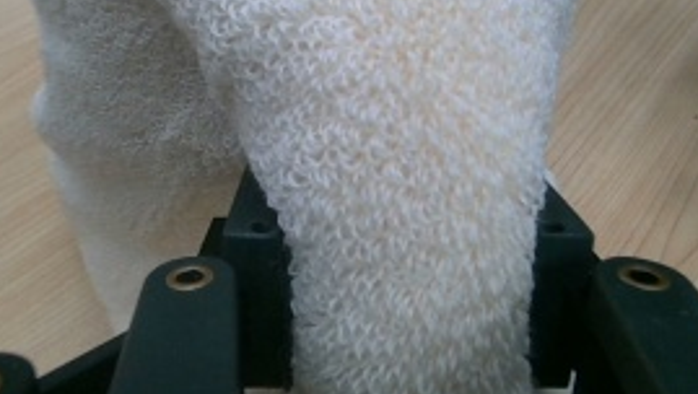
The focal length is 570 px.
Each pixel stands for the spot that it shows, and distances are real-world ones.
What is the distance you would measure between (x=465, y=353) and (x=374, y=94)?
32 mm

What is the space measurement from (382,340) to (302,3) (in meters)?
0.041

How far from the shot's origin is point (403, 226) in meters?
0.067

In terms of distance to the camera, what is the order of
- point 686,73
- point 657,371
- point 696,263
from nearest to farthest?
1. point 657,371
2. point 696,263
3. point 686,73

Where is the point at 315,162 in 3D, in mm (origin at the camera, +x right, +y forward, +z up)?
(-4, 67, 4)

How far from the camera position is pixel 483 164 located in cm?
6.7

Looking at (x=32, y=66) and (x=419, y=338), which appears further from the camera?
(x=32, y=66)

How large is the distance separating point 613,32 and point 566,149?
0.093 metres

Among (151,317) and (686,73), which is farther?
(686,73)

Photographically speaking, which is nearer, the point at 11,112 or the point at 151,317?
the point at 151,317

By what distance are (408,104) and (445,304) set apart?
24mm

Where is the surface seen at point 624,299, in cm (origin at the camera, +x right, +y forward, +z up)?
(3.3, 6.9, -1.2)

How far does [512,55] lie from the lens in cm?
6.8

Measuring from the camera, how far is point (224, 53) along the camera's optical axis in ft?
0.221

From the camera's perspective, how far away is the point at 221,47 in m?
0.067

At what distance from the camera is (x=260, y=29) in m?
0.065

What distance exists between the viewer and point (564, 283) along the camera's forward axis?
75mm

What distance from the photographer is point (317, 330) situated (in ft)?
0.231

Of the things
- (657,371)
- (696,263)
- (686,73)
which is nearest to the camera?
(657,371)

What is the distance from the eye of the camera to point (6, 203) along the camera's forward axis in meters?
0.219

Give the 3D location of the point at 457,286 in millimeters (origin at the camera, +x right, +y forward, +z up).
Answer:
(13, 67, -10)
